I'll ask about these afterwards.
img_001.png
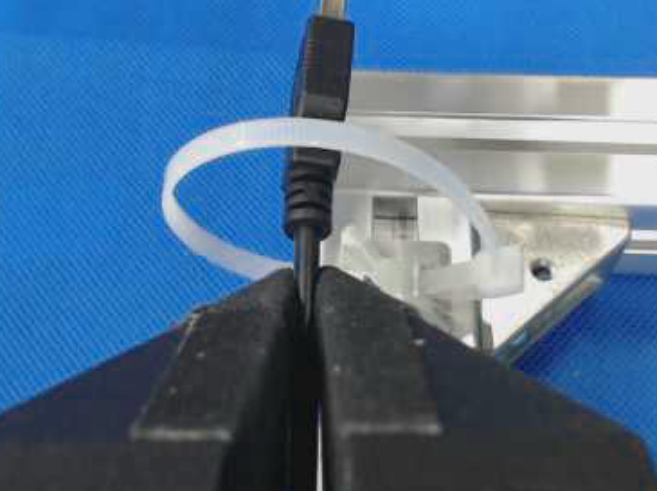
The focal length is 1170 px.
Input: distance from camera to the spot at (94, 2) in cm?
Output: 27.2cm
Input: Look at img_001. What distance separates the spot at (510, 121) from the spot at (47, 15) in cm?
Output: 11.6cm
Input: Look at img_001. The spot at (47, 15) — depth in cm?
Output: 27.0cm
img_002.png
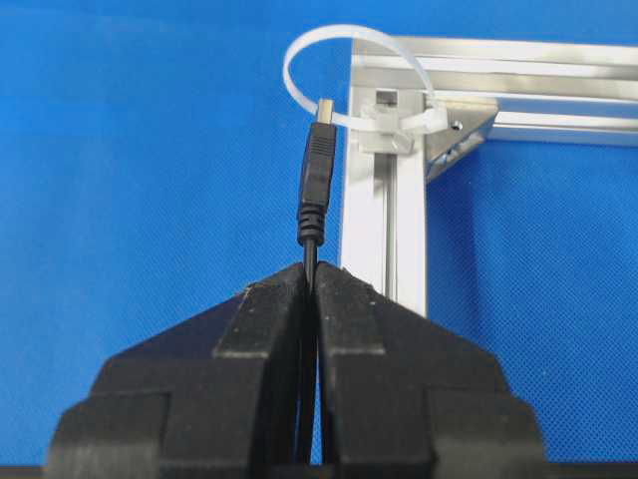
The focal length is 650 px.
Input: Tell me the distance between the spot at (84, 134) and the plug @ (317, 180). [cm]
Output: 15.2cm
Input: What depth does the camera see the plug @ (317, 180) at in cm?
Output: 16.7cm
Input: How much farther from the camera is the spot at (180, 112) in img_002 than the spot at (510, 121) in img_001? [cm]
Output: 6.3cm
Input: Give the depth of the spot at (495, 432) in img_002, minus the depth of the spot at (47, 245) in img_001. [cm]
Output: -17.1cm
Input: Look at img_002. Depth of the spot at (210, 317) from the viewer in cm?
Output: 10.5cm
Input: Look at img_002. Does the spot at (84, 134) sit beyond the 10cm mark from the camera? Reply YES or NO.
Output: YES
